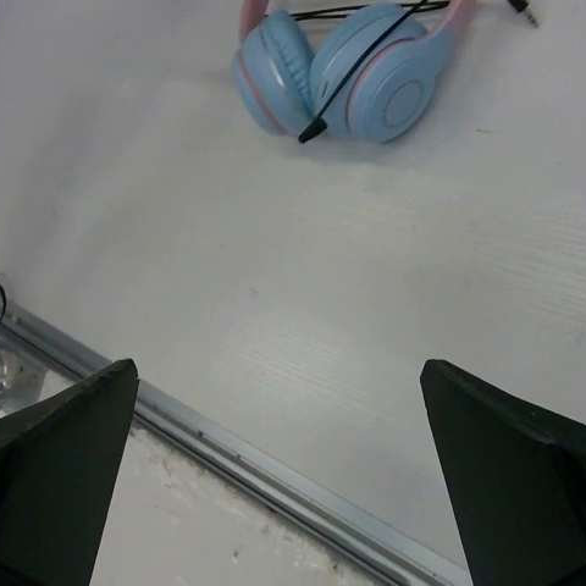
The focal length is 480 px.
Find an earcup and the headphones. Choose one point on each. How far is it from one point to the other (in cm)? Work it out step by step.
Earcup: at (271, 64), depth ≈ 31.4 cm
Headphones: at (366, 86), depth ≈ 29.6 cm
Offset in the image plane ≈ 6.3 cm
Depth offset = 31.4 - 29.6 = 1.8 cm
Total distance = sqrt(offset in the image plane^2 + depth offset^2) = sqrt(6.3^2 + 1.8^2) = 6.6 cm
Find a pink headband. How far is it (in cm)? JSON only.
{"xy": [458, 23], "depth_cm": 30.7}
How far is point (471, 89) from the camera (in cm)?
32.5
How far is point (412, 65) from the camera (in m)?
0.294
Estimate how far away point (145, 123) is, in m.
0.485
